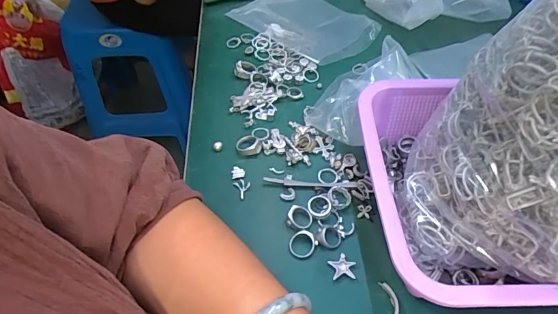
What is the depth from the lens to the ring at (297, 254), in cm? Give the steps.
Opposite edges: (302, 230), (302, 259)
Actual span across the view ≈ 2.7 cm
Apparent span = 259 - 230 = 29 px
Focal length ≈ 390 px
Distance from the camera = focal length · actual span / apparent span = 390 · 2.7 / 29 = 36.3 cm
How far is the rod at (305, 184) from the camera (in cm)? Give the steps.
Opposite edges: (263, 181), (358, 185)
Actual span across the view ≈ 9.9 cm
Apparent span = √((358 - 263)² + (185 - 181)²) = 95 px
Distance from the camera = focal length · actual span / apparent span = 390 · 9.9 / 95 = 40.6 cm
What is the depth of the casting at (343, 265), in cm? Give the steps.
Opposite edges: (327, 263), (356, 263)
Actual span across the view ≈ 2.6 cm
Apparent span = 356 - 327 = 29 px
Distance from the camera = focal length · actual span / apparent span = 390 · 2.6 / 29 = 35.0 cm
